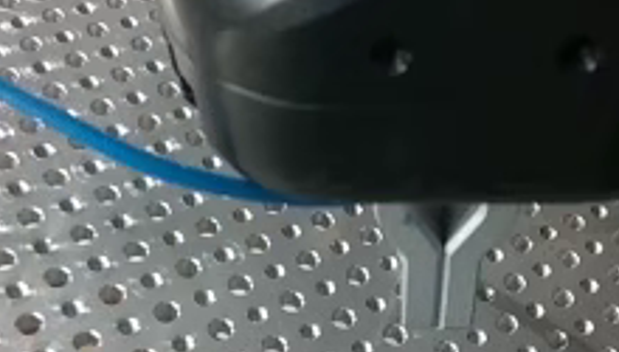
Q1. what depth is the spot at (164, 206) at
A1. 33.3 cm, roughly.

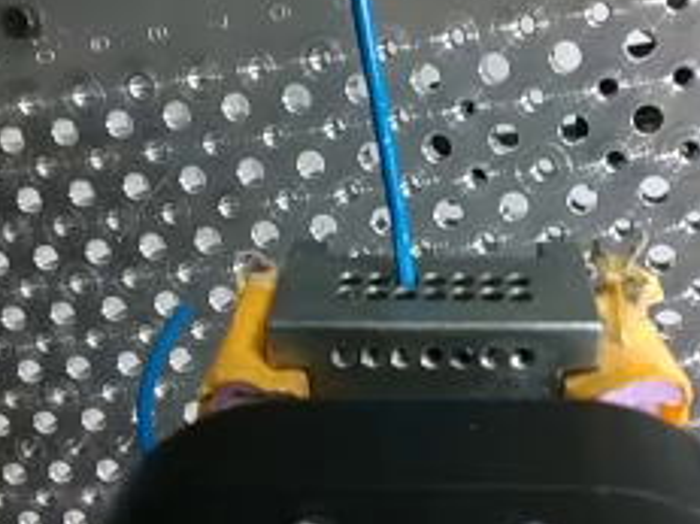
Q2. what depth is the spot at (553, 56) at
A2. 24.7 cm, roughly.

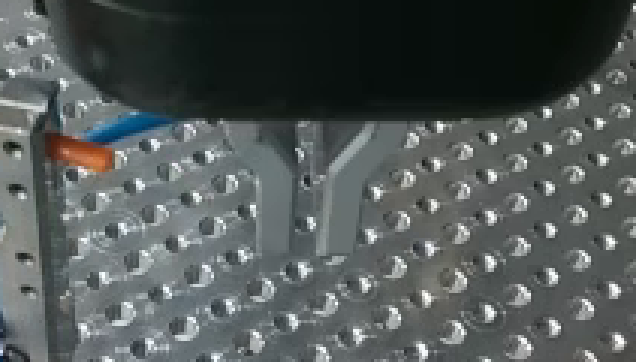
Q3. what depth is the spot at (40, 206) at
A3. 10.2 cm, roughly.

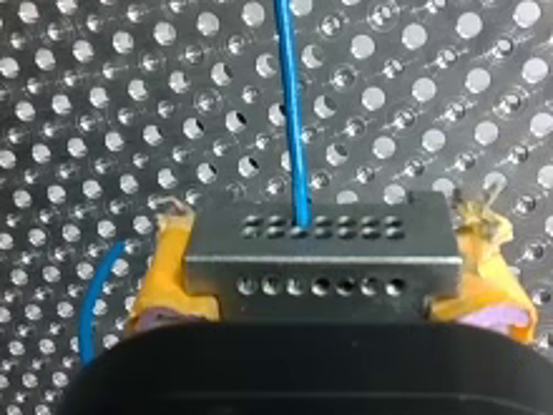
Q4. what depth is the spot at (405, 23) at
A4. 27.5 cm, roughly.

